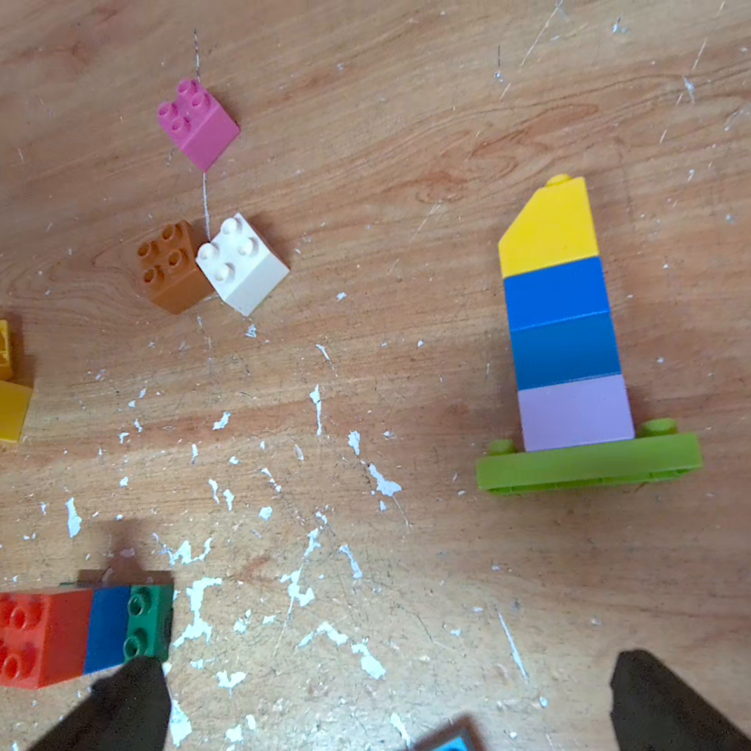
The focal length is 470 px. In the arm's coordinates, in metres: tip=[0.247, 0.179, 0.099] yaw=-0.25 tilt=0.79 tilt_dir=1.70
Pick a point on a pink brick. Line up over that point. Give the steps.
Pink brick: at (578, 412)
Where the gripper would land: (474, 618)
Error right in the picture: about 0.041 m
Error up in the picture: about 0.062 m
Picture right, in the arm's axes = (cos(yaw), sin(yaw)) = (cos(-0.25), sin(-0.25)) = (0.969, -0.247)
Picture up, in the arm's axes = (-sin(yaw), cos(yaw)) = (0.247, 0.969)
Move = error right * picture right + error up * picture up = 0.041 * (0.969, -0.247) + 0.062 * (0.247, 0.969) = (0.055, 0.050) m
Goal = tip + move = (0.247, 0.179) + (0.055, 0.050) = (0.302, 0.229) m
Length of the move = sqrt(0.055^2 + 0.050^2) = 0.074 m
Already lined up (within 0.02 m)? 0.074 >= 0.02, so no
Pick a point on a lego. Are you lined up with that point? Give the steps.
Lego: at (242, 267)
Where the gripper would land: (474, 618)
Error right in the picture: about -0.101 m
Error up in the picture: about 0.142 m
Picture right, in the arm's axes = (cos(yaw), sin(yaw)) = (cos(-0.25), sin(-0.25)) = (0.969, -0.247)
Picture up, in the arm's axes = (-sin(yaw), cos(yaw)) = (0.247, 0.969)
Move = error right * picture right + error up * picture up = -0.101 * (0.969, -0.247) + 0.142 * (0.247, 0.969) = (-0.063, 0.163) m
Goal = tip + move = (0.247, 0.179) + (-0.063, 0.163) = (0.184, 0.342) m
Length of the move = sqrt((-0.063)^2 + 0.163^2) = 0.175 m
Lined up (within 0.02 m)? 0.175 >= 0.02, so no
